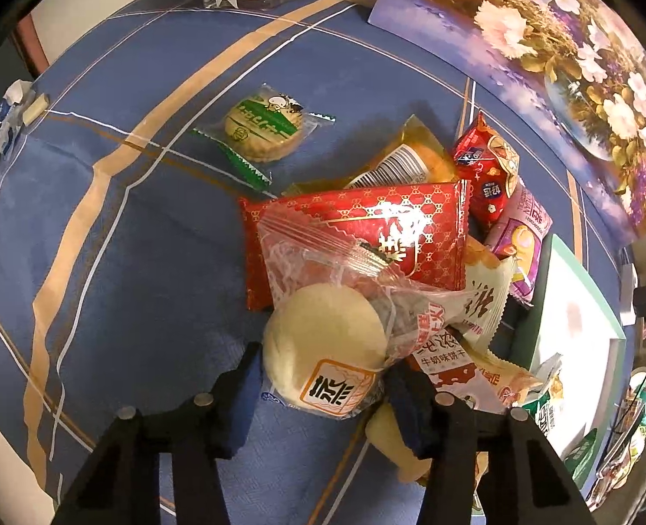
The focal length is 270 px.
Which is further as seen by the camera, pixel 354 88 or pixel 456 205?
pixel 354 88

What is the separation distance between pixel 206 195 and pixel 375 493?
21.4 centimetres

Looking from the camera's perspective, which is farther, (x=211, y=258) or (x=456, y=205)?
(x=211, y=258)

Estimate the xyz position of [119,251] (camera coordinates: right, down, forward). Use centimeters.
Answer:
(-12.2, -0.9, 12.7)

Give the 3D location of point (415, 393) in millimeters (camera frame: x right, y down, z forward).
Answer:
(30, 42, 75)

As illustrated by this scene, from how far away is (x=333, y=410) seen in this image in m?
0.097

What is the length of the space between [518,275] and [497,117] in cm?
21.2

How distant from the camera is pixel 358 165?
0.169 metres

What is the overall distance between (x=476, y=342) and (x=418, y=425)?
102mm

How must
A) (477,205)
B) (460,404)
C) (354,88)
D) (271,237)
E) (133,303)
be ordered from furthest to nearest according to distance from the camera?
(354,88), (477,205), (133,303), (271,237), (460,404)

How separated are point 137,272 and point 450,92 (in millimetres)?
321

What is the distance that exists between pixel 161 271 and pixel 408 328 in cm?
12.9

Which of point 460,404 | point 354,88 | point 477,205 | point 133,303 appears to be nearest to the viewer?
point 460,404

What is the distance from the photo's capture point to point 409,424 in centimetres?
6.9

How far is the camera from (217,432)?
0.060m

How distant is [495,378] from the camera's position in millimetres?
120

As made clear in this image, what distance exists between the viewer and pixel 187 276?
0.435 ft

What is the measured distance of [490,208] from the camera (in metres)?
0.159

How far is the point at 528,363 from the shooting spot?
0.430ft

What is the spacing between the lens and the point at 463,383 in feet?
0.333

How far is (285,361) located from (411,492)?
0.142 metres

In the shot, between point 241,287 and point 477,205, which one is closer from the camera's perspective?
point 241,287

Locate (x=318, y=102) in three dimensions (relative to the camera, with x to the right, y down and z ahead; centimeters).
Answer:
(-0.3, -12.4, 17.9)
